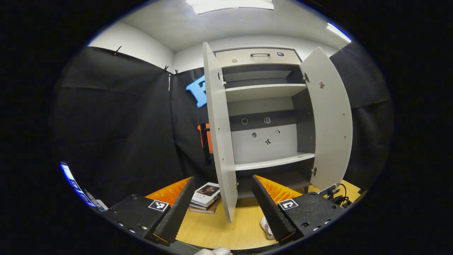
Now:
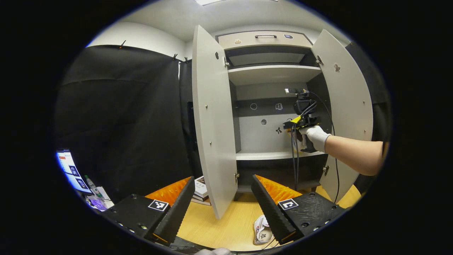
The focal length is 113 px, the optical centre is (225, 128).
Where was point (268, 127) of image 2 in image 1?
[258, 139]
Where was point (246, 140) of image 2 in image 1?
[239, 152]
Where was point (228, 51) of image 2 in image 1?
[225, 69]
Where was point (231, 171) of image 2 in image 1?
[234, 180]
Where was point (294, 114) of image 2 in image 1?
[281, 127]
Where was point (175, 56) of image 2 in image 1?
[165, 68]
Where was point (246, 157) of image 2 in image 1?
[242, 167]
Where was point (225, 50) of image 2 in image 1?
[223, 68]
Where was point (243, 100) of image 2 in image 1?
[234, 116]
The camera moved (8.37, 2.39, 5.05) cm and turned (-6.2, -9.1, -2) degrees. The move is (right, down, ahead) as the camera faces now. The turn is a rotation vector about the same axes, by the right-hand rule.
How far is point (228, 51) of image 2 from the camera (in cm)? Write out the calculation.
Same point in image 1: (225, 69)
Lens distortion: too large to triangulate
Depth by eye ≈ 48.6 cm
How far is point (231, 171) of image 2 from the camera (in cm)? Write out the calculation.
Same point in image 1: (234, 180)
Lens distortion: too large to triangulate
Depth by eye ≈ 44.6 cm
